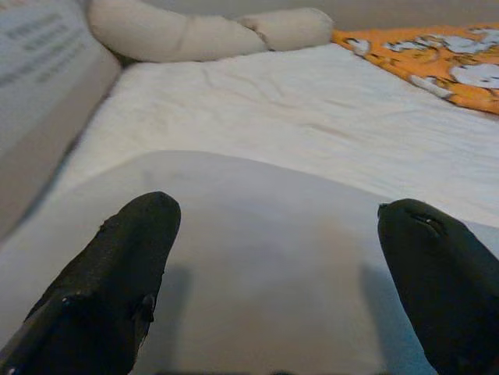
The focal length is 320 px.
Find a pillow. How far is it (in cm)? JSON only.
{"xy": [139, 30], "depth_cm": 85.9}
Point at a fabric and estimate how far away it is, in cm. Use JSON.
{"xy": [293, 29], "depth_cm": 96.0}
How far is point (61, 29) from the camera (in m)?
0.585
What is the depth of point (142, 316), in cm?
7.4
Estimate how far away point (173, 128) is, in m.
0.587
